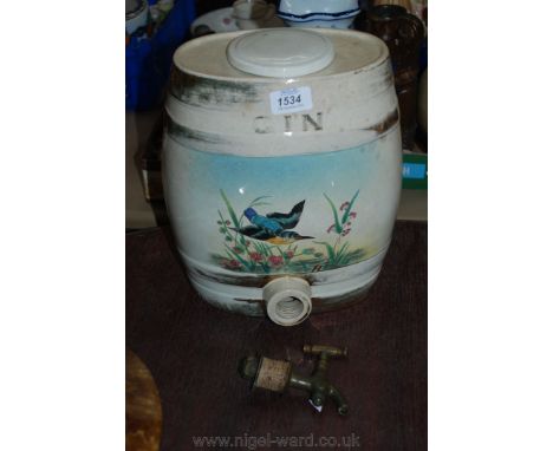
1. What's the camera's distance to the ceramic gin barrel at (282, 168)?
1.008 meters
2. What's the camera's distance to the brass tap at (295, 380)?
1.053 meters
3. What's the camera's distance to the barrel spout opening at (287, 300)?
1.116 meters
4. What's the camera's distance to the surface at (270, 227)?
1.039 meters
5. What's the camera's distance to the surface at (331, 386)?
1.049 meters
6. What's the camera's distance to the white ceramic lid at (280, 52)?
1.008 meters
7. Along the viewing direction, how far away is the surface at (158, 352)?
1.122 meters
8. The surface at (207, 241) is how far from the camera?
1.070 meters
